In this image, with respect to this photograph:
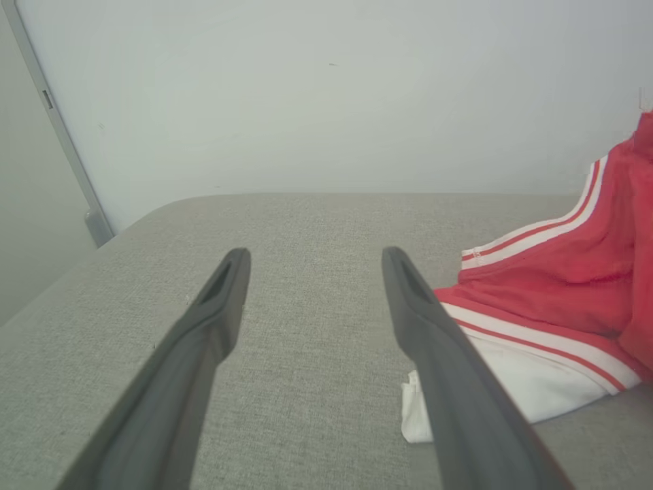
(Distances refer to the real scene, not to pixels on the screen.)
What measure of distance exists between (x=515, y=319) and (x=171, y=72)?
2.297 ft

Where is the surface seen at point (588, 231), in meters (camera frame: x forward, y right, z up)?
(0.221, 0.178, 0.009)

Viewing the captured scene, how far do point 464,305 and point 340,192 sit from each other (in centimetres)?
48.7

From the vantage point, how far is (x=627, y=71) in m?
0.496

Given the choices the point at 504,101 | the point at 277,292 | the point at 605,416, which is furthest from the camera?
the point at 504,101

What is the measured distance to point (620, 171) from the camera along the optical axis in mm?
216

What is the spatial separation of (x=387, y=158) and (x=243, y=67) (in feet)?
1.041

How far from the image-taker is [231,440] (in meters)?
0.200

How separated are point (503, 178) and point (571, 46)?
0.759ft

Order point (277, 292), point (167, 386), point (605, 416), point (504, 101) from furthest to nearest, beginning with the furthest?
1. point (504, 101)
2. point (277, 292)
3. point (605, 416)
4. point (167, 386)

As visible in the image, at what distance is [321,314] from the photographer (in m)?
0.272

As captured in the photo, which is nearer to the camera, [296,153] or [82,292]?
[82,292]

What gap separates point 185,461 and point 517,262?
0.239 m

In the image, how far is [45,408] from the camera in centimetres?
22.9

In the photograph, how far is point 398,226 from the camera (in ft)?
1.237

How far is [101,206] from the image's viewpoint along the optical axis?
2.769ft

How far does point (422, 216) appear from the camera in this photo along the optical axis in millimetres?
398

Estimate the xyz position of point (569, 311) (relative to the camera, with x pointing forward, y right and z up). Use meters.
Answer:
(0.205, 0.152, -0.042)

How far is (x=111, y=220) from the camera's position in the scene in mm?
869

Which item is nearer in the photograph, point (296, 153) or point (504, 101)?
point (504, 101)

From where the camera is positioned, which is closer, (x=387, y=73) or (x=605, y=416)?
(x=605, y=416)

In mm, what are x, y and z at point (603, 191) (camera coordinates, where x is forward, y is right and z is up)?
(225, 193, 37)

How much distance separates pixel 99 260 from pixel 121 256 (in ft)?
0.100
